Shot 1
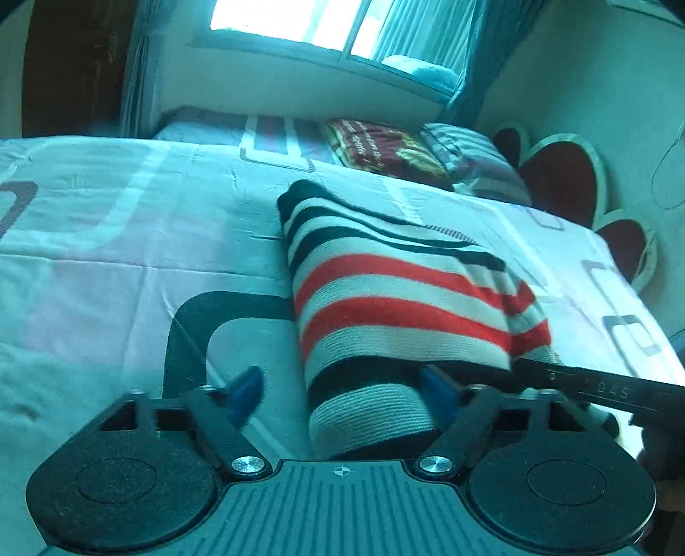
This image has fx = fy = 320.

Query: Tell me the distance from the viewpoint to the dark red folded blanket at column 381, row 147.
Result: 1246 mm
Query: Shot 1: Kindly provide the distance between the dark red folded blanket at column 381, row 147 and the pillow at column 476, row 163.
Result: 472 mm
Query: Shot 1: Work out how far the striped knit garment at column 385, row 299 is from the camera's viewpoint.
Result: 175 mm
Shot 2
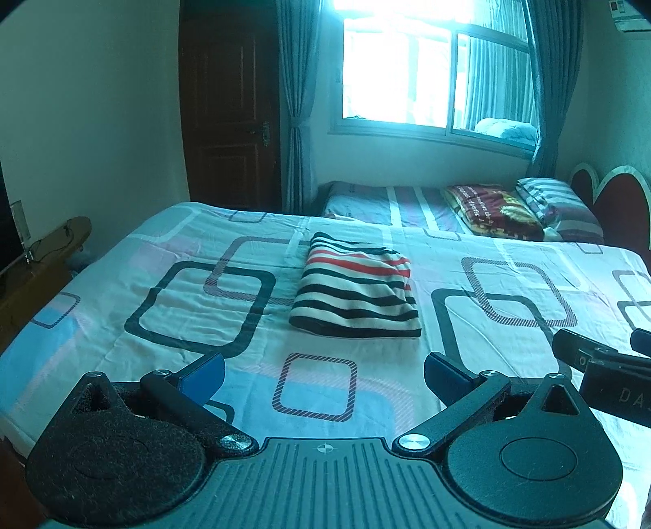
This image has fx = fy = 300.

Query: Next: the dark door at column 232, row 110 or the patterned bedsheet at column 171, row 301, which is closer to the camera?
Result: The patterned bedsheet
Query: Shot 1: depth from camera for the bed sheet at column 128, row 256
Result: 211 mm
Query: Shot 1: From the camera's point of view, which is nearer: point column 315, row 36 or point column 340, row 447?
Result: Point column 340, row 447
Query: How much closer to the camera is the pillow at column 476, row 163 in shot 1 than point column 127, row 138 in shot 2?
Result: 213 mm
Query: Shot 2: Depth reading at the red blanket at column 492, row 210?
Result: 1514 mm
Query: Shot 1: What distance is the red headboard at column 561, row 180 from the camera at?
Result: 1363 mm
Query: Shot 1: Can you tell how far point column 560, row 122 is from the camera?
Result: 1381 mm
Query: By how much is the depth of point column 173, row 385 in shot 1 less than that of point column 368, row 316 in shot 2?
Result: 331 mm
